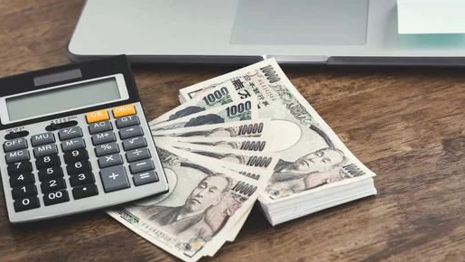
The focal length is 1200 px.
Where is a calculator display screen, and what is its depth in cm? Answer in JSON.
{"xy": [62, 98], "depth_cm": 85.2}
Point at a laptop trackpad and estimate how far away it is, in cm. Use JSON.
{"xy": [301, 19], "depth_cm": 92.0}
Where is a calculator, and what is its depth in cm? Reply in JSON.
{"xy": [71, 140], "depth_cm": 82.1}
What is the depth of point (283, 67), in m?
0.900
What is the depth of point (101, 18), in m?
0.944
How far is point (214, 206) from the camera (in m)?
0.787
